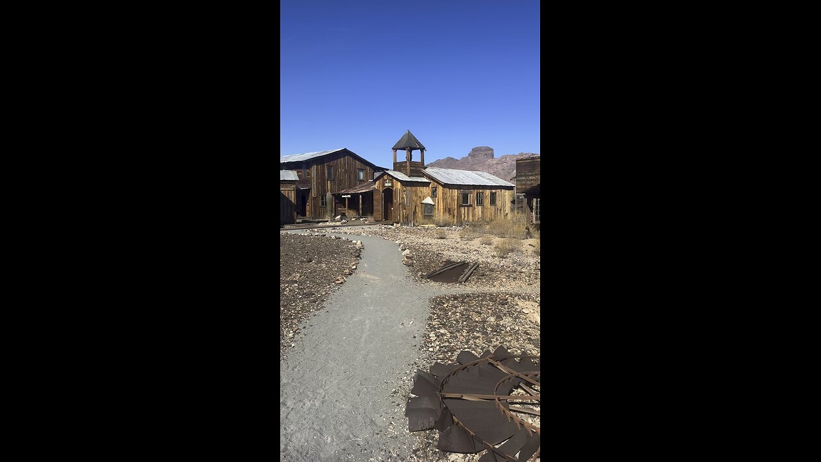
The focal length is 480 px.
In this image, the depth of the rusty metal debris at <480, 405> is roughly 3.8 meters.
